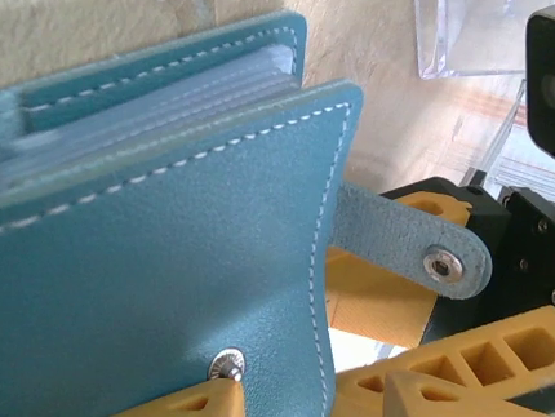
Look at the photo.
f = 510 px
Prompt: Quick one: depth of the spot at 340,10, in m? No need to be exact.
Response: 0.12 m.

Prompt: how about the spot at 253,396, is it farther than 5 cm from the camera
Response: Yes.

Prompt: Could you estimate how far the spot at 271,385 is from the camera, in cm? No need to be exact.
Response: 10 cm.

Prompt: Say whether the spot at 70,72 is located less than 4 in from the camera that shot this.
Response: Yes.

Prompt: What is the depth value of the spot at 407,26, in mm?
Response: 166 mm.

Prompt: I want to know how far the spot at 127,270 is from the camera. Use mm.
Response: 66 mm.

